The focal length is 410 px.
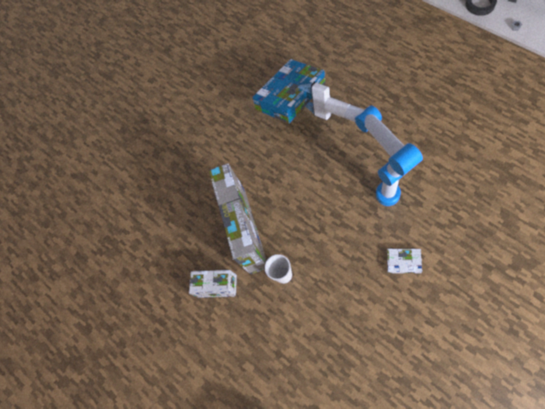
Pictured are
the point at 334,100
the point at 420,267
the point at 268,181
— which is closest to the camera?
the point at 420,267

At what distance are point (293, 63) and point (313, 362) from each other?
98.3cm

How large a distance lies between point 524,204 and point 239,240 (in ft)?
2.895

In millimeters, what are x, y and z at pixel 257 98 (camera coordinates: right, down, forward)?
(-47, -348, 1363)

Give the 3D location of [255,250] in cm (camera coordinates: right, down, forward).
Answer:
(-4.4, 12.7, 114.4)

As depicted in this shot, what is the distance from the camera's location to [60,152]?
1609 millimetres

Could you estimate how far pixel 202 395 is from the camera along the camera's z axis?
1201mm

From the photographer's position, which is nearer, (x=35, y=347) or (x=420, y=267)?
(x=420, y=267)

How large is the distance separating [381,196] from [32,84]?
1474 mm

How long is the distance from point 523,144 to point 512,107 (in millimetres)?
146

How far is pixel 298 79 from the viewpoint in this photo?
1.390 m

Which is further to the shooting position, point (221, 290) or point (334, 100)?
point (334, 100)

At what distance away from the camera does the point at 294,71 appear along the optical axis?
141.7 cm

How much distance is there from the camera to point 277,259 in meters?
1.218

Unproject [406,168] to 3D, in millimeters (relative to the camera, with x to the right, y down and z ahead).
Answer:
(336, -90, 1006)

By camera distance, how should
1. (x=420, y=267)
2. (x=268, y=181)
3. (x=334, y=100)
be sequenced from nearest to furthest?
(x=420, y=267) < (x=334, y=100) < (x=268, y=181)

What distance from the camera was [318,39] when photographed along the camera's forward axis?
1.596 m

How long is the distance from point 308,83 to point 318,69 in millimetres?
107

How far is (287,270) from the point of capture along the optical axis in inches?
50.49

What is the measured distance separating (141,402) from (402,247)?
89.5 cm

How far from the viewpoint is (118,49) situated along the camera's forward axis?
175.2 cm

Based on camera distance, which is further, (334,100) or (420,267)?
(334,100)

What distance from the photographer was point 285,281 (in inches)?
48.34
